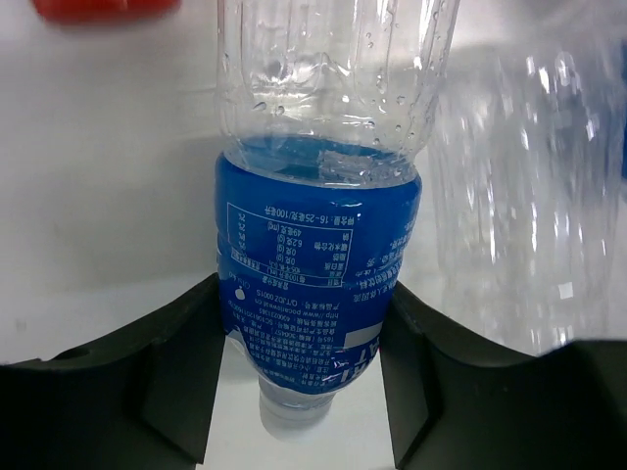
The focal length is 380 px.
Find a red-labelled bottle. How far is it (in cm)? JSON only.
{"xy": [83, 15], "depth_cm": 11.6}
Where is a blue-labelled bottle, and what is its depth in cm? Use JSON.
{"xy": [327, 82], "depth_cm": 14.0}
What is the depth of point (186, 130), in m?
0.144
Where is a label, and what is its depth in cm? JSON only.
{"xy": [310, 255], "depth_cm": 10.0}
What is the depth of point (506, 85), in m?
0.163
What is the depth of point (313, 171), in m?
0.100
